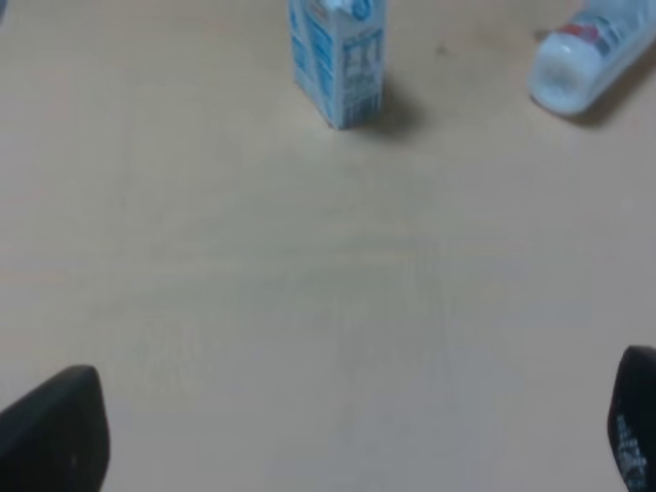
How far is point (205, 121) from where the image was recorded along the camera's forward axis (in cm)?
42.7

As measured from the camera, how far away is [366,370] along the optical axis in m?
0.332

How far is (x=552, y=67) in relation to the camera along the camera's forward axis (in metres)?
0.407

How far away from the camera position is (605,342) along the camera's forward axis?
34.1 centimetres

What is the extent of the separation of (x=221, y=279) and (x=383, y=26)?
0.175 m

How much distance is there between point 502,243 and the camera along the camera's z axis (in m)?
0.374

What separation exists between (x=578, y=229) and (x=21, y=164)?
35.3 centimetres

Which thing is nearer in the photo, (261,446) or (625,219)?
(261,446)

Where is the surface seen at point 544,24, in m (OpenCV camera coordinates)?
(0.165, -0.166, 0.478)

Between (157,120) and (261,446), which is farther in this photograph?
(157,120)

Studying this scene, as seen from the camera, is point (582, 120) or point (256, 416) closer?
point (256, 416)

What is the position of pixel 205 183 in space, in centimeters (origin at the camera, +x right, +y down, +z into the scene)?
(-7.8, -3.7, 39.8)

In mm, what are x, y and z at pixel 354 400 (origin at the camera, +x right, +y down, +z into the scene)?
(14, 82, 323)

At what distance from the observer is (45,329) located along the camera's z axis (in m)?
0.344

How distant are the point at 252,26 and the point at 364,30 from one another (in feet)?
0.485

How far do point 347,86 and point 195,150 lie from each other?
0.357 feet

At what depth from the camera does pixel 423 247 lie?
1.223 ft

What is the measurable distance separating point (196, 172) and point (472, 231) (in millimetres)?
178

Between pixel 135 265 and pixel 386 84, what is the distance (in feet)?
0.704

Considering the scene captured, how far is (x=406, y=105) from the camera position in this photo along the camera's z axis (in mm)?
435

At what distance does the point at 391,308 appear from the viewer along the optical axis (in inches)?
13.83
